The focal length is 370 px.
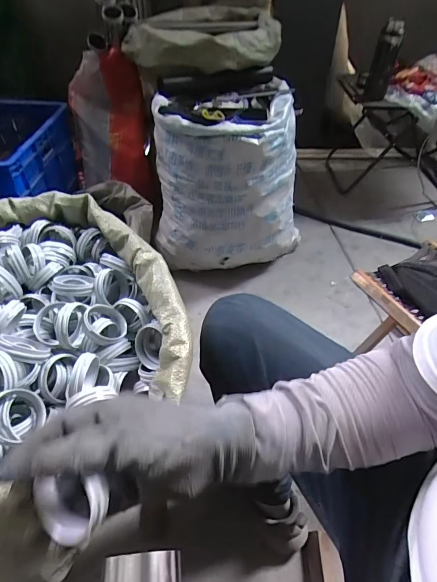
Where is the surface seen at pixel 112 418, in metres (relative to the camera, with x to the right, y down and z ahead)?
(-0.081, 0.098, 0.285)

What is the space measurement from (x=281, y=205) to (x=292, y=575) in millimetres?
877

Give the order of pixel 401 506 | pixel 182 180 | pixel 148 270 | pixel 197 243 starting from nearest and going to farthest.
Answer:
pixel 401 506
pixel 148 270
pixel 182 180
pixel 197 243

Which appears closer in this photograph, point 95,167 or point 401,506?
point 401,506

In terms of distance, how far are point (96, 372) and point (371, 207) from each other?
139.4cm

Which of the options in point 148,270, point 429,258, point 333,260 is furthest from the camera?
point 333,260

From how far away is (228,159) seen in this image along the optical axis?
0.93 metres

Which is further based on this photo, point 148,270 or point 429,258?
point 429,258

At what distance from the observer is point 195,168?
0.97 meters

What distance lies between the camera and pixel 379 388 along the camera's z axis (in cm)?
35.4

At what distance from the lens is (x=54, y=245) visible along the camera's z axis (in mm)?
554

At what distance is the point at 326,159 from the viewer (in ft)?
5.84

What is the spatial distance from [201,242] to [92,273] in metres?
0.58

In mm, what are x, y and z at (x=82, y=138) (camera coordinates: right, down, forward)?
(-484, -541, 1323)

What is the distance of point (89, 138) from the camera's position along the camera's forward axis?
1319 mm

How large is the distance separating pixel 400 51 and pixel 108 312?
50.75 inches

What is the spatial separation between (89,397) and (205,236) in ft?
2.40

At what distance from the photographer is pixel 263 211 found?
1.06 m

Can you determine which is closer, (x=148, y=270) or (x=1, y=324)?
(x=1, y=324)

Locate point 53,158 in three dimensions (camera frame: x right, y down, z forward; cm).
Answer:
(-54.5, -43.8, 123.0)

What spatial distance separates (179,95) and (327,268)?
68.3 centimetres

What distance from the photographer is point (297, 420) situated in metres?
0.32

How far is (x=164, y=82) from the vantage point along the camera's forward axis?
3.429 ft
